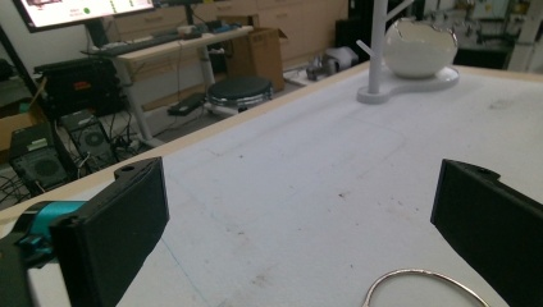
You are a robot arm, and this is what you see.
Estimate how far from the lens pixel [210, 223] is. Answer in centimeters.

It's roughly 29.0 cm from the lens.

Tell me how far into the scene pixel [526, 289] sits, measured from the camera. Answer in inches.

Its depth is about 2.4 in.

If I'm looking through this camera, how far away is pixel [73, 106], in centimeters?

Somewhere near 227.7 cm.

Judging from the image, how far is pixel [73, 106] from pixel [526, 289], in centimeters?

That's roughly 281.9 cm.

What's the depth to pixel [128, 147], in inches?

I'd estimate 72.5 in.

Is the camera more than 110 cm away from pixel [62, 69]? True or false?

true

